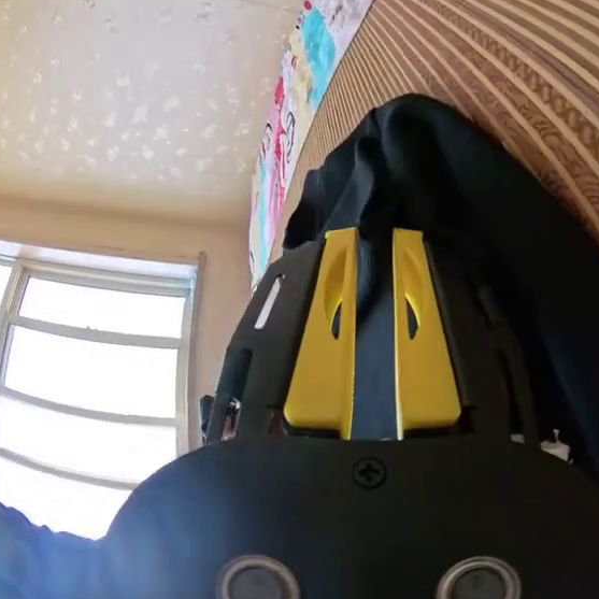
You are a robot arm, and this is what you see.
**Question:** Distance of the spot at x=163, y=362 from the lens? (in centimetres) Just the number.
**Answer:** 207.9

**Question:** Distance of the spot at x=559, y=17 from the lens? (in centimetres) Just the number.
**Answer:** 7.5

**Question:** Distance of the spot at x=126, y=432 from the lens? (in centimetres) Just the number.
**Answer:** 178.1

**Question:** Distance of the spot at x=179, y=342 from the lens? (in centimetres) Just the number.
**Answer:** 212.8

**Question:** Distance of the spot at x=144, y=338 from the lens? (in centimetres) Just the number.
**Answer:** 210.4

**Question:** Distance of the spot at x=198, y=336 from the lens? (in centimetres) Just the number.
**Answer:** 192.6

